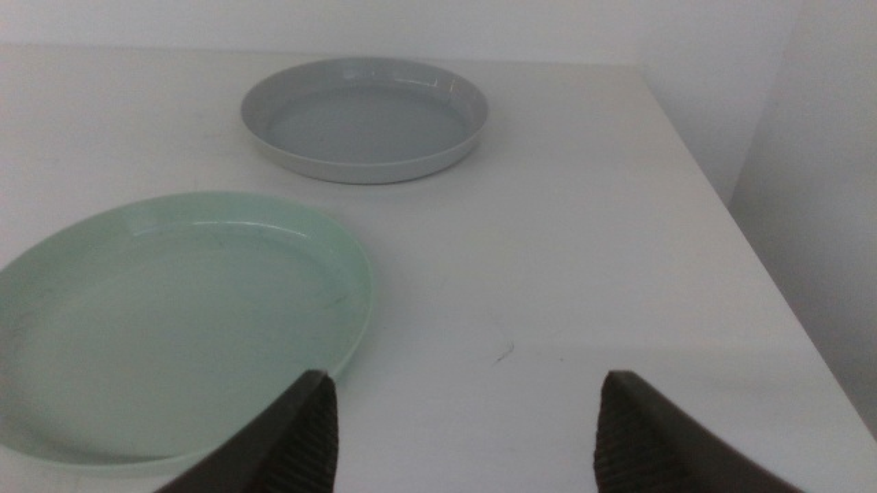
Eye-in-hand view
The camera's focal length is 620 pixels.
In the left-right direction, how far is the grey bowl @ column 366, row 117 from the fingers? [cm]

left by 6.6

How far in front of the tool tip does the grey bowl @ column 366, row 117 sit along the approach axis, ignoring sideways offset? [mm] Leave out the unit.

411

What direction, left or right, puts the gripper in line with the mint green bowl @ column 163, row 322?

left

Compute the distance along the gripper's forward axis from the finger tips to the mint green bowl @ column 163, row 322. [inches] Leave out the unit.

6.9

